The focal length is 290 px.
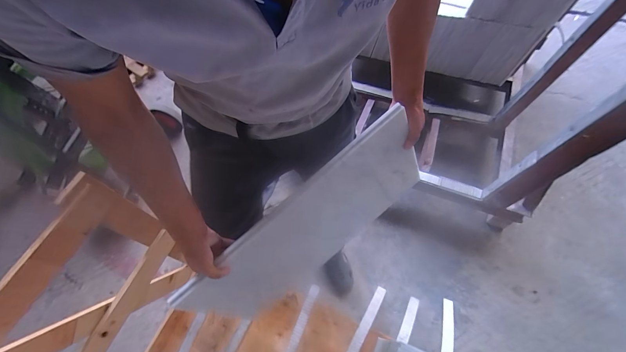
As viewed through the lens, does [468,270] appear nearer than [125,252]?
Yes

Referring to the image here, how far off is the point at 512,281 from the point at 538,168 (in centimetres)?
52.2

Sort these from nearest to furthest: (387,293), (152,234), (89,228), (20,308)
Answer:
1. (20,308)
2. (89,228)
3. (152,234)
4. (387,293)

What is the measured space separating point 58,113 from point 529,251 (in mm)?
2083

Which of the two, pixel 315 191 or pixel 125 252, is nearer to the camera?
pixel 315 191

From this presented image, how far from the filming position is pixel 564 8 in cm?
119.8

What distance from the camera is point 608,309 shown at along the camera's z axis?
3.700ft

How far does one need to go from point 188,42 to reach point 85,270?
5.240 ft

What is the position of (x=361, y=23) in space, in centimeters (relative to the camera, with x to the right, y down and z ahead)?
(5.3, -16.4, 30.9)

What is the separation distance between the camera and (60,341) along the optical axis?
67.8 centimetres

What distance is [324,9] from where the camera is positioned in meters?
0.27

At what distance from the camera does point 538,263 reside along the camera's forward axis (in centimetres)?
122.4

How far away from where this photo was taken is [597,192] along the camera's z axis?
1389 mm

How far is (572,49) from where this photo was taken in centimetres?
99.8

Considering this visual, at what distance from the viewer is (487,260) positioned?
1.24m

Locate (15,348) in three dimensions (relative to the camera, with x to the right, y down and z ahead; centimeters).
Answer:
(-61.8, 35.8, 59.6)

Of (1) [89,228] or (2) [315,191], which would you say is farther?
(1) [89,228]

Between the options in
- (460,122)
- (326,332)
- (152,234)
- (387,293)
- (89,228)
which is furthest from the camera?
(460,122)

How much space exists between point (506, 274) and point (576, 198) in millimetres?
598

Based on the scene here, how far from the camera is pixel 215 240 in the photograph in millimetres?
573

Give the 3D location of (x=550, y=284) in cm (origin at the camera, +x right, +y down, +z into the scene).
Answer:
(97.0, 44.3, 117.0)

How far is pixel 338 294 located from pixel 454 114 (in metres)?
1.00

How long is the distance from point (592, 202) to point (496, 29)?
939 mm
